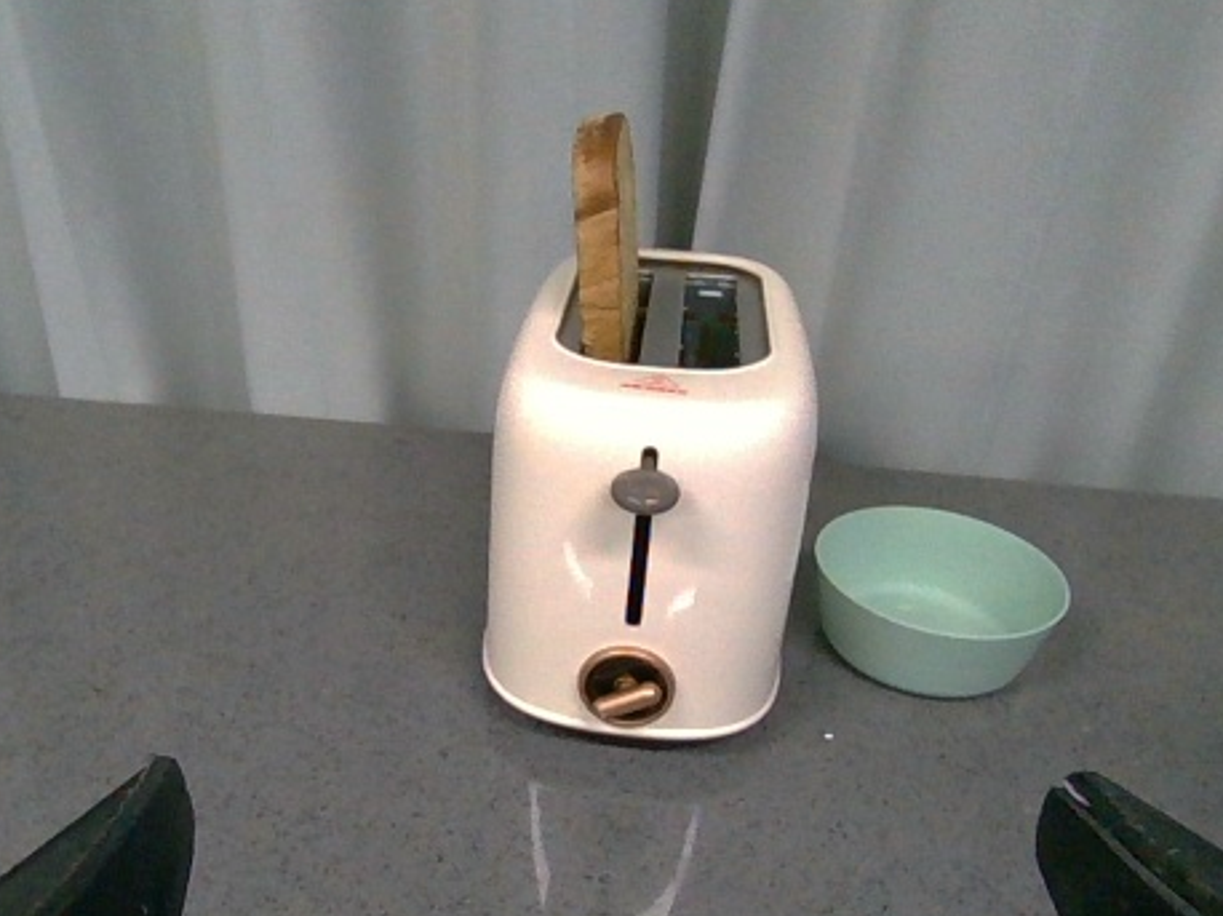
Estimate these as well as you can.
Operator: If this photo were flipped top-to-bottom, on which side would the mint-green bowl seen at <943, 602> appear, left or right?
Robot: right
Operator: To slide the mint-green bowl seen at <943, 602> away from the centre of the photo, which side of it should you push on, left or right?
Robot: left
